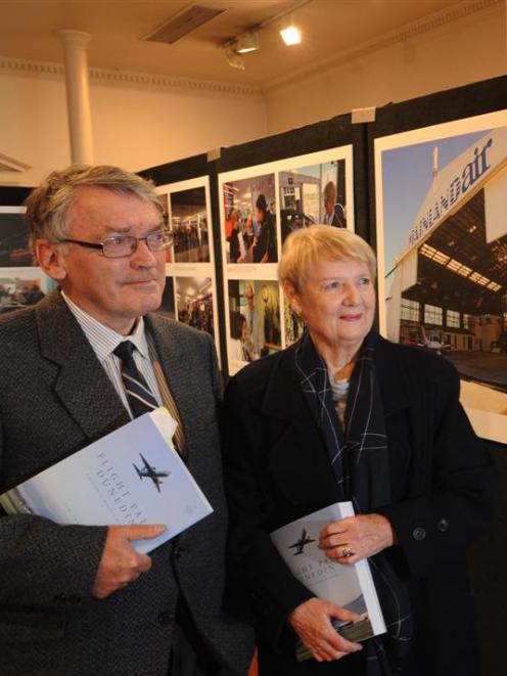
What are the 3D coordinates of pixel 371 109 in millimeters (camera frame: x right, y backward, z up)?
(397, -2199, 766)

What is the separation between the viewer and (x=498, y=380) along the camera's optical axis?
6.53 ft

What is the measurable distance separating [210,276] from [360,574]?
6.69 feet

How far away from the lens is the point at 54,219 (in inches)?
54.3

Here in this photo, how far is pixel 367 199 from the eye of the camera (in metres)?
2.30

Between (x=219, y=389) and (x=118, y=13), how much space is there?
13.0ft

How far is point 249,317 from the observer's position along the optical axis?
9.65ft

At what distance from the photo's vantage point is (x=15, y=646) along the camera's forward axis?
1.31m

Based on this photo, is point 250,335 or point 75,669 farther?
point 250,335

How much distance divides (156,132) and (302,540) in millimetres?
5686

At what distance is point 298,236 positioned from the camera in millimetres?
1587

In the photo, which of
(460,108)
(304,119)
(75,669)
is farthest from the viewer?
(304,119)

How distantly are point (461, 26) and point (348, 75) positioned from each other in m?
1.25

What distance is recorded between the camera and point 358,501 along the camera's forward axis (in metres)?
1.42

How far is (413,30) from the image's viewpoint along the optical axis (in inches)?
204

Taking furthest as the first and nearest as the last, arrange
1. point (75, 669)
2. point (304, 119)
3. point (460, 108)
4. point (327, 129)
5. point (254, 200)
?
1. point (304, 119)
2. point (254, 200)
3. point (327, 129)
4. point (460, 108)
5. point (75, 669)

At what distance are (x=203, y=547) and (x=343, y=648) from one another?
36 cm

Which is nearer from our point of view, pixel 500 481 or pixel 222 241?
pixel 500 481

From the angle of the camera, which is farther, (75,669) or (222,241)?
(222,241)

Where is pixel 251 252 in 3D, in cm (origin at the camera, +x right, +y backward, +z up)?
(-1, -285, 37)

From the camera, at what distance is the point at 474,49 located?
489cm

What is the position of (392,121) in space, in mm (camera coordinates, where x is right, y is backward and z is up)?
(455, -2152, 713)

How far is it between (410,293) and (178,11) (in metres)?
3.44
